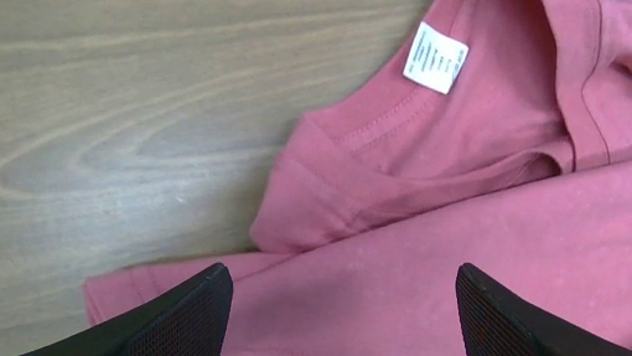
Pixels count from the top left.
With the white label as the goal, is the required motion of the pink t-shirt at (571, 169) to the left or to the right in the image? left
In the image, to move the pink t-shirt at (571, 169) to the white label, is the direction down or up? up
